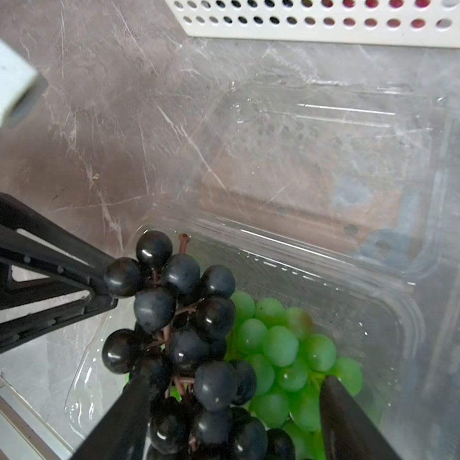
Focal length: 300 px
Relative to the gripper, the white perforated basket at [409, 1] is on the right.
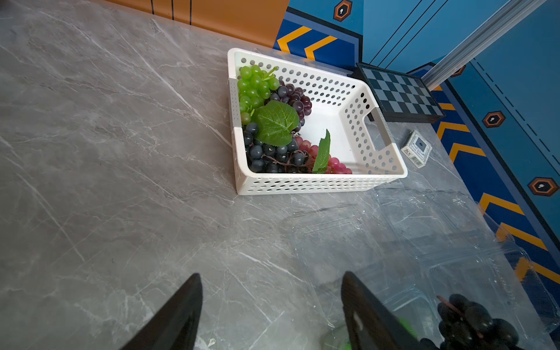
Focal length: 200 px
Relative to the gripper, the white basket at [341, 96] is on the right.
